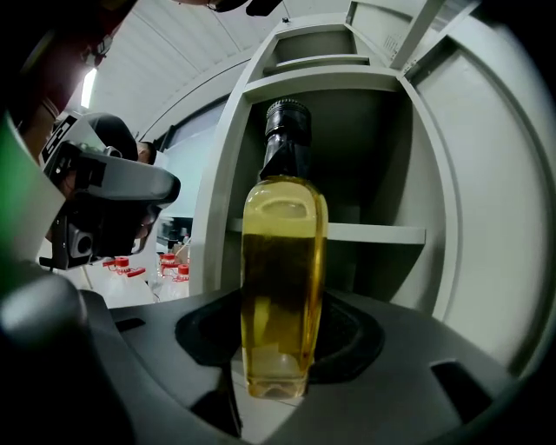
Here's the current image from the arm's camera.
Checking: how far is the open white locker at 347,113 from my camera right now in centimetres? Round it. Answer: ~19 cm
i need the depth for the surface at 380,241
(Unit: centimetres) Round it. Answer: ~13 cm
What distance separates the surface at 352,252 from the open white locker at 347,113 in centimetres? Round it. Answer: ~43 cm
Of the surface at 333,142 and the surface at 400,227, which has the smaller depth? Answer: the surface at 400,227
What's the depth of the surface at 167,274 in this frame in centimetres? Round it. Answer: ~44 cm
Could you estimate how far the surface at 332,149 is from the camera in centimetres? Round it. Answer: ~32 cm
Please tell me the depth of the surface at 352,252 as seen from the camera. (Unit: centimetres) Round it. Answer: ~44 cm
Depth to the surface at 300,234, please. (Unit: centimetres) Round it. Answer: ~6 cm
